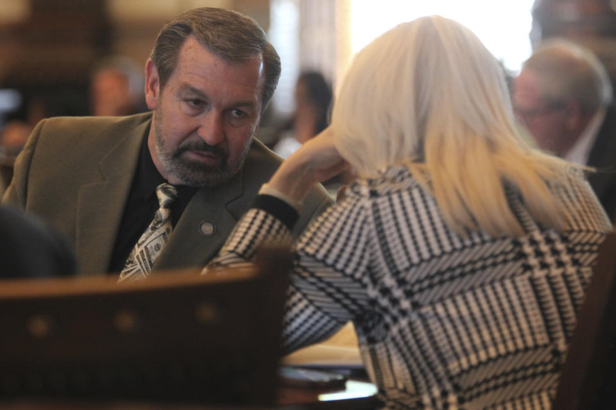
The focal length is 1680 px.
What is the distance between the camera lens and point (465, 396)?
2801 mm

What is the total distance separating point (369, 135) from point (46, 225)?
1.04 meters

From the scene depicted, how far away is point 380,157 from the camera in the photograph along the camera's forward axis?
3055mm

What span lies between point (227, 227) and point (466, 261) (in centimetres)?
134

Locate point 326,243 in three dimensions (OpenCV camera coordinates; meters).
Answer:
(0.03, 0.07, 2.85)

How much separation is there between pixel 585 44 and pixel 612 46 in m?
0.24

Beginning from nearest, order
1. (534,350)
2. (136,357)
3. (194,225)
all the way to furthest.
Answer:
(136,357) → (534,350) → (194,225)

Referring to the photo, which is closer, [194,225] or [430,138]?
[430,138]

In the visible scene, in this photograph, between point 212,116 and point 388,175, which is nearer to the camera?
point 388,175

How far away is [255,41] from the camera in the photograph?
4.14 metres

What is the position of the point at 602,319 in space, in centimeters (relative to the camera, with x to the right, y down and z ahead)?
(44, 17, 250)

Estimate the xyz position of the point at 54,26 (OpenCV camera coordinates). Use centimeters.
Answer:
(-289, -204, 1920)

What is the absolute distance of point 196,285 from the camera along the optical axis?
1.60m

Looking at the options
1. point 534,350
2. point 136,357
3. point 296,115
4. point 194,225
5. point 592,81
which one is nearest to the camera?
point 136,357

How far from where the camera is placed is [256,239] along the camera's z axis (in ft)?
10.5

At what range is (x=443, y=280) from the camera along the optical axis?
2.82 m

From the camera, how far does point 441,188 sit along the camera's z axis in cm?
279

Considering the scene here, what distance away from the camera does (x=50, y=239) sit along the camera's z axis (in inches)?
81.6

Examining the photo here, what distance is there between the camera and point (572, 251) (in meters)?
2.96

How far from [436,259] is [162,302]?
1.26 m

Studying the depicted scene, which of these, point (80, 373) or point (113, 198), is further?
point (113, 198)

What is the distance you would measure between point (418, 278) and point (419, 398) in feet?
0.71

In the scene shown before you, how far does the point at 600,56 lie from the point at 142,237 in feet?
32.2
